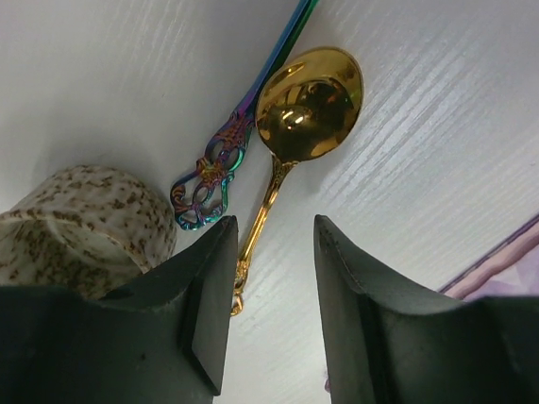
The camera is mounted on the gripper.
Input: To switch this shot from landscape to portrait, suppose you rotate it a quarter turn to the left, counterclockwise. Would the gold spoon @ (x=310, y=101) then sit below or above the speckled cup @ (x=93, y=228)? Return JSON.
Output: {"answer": "above"}
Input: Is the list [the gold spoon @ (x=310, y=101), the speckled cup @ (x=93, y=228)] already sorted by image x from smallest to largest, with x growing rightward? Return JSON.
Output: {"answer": "no"}
